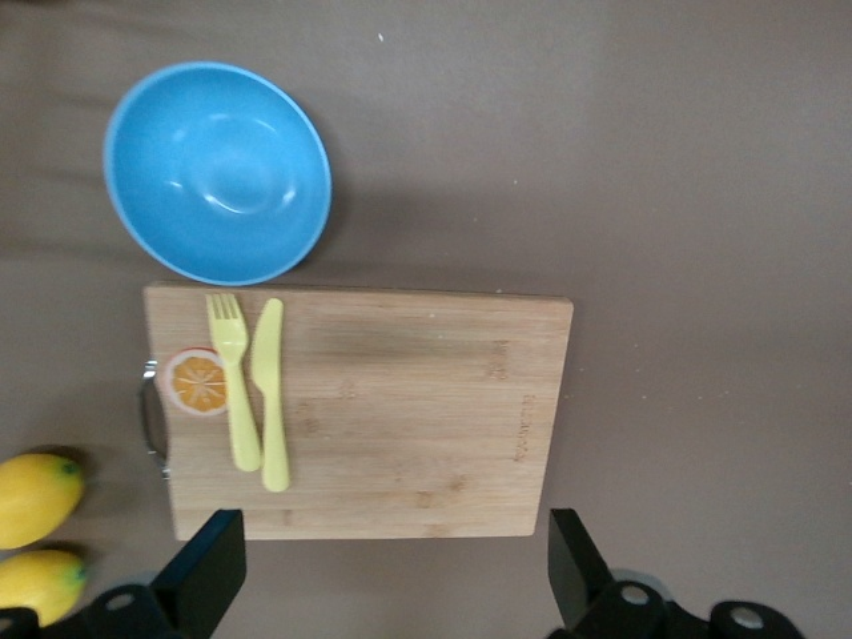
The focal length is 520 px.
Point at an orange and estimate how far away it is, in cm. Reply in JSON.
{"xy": [193, 372], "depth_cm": 40.1}
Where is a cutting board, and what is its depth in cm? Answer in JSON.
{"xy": [421, 393], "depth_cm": 43.1}
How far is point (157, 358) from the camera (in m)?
0.40
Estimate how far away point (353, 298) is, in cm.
39.7
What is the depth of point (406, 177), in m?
0.38
